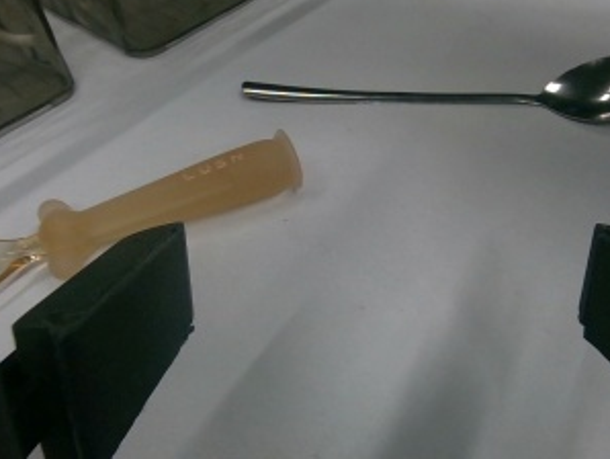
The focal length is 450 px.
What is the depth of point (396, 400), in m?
0.12
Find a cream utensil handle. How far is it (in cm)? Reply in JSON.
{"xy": [250, 173], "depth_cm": 14.7}
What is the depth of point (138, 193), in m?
0.14
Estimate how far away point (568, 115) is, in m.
0.20
